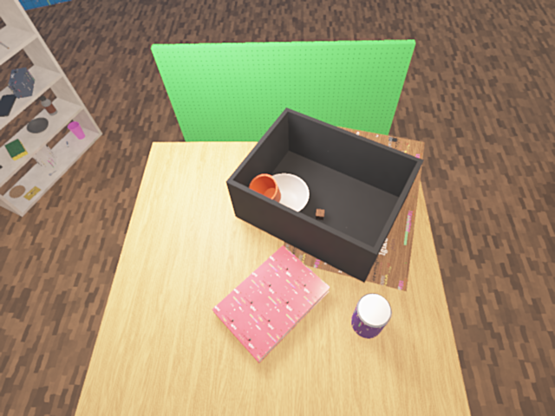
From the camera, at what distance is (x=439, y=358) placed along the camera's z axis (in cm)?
83.2

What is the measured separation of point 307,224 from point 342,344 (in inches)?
11.46

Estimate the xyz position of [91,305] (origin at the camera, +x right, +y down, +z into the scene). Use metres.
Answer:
(-0.865, 0.454, 1.710)

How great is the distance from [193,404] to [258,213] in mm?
461

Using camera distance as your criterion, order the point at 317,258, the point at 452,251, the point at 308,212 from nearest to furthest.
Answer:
the point at 317,258, the point at 308,212, the point at 452,251

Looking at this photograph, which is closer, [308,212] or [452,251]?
[308,212]

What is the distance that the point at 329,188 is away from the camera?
3.579 ft

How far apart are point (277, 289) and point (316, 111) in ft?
2.654

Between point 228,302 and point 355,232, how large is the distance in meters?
0.387

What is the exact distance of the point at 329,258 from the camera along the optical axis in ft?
3.056

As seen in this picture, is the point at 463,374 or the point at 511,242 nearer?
the point at 463,374

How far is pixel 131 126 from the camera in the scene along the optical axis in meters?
2.324

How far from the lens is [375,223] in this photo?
102.2 centimetres

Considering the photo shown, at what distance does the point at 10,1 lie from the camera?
160.4 centimetres

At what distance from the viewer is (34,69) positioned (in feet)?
6.348

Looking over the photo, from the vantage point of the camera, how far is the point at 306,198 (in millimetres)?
1029

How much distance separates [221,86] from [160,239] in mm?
642

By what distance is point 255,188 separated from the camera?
3.268 ft

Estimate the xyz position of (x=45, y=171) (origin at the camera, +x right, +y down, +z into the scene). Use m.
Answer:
(-1.349, -0.214, 2.138)

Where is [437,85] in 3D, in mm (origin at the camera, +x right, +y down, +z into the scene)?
(1047, -803, 2407)

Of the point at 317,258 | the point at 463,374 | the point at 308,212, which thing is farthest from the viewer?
the point at 463,374

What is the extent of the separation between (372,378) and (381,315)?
0.155 metres
